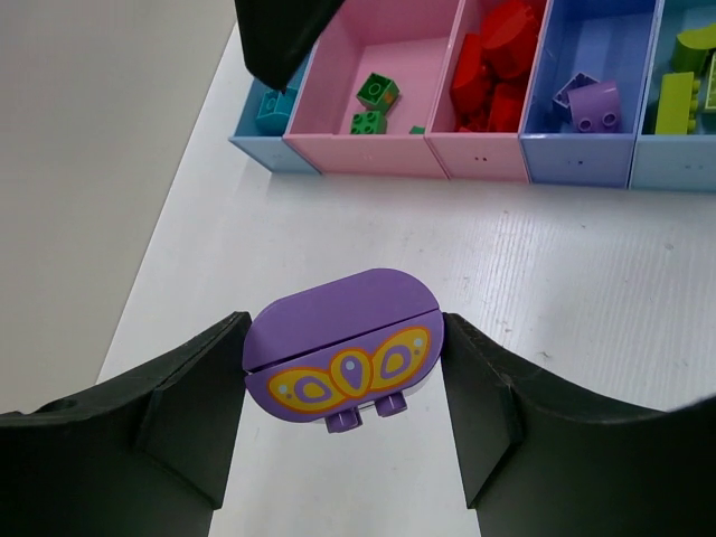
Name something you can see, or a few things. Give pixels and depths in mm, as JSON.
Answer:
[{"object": "blue plastic bin", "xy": [581, 169], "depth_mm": 337}, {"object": "rounded purple plastic brick", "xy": [341, 335], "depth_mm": 128}]

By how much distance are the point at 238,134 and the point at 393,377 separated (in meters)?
0.418

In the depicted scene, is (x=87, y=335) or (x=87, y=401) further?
(x=87, y=335)

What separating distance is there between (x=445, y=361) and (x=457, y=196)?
0.300 m

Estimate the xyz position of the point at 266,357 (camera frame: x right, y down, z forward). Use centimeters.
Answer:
(-2.8, 2.4, 12.8)

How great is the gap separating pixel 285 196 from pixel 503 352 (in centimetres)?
44.1

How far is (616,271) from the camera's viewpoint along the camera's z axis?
33.3 cm

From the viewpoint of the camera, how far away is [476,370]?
0.101 metres

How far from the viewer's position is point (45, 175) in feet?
1.510

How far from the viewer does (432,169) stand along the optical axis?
0.412 metres

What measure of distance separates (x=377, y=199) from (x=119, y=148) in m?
0.326

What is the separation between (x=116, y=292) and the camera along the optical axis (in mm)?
553

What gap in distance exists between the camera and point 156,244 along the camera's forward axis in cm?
59.4

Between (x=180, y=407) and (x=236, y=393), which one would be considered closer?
(x=180, y=407)

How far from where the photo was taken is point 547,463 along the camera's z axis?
0.063m

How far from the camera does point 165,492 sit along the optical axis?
8.3 cm

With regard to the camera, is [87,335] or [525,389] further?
[87,335]

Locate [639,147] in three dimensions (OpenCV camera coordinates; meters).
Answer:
(0.184, -0.084, 0.287)
